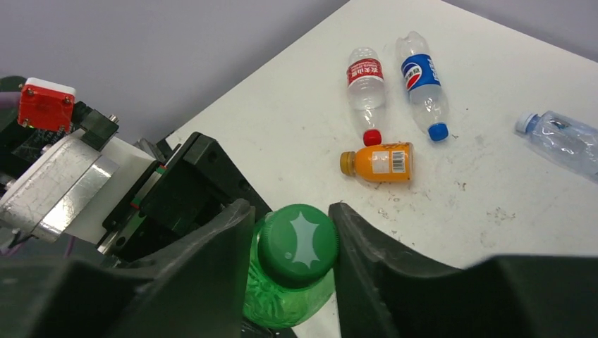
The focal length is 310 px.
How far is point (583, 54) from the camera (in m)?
0.56
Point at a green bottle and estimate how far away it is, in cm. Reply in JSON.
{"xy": [293, 253], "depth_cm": 10.6}
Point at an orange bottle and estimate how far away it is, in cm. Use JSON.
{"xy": [381, 162], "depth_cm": 48.5}
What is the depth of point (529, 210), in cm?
45.3
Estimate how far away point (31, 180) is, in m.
0.13
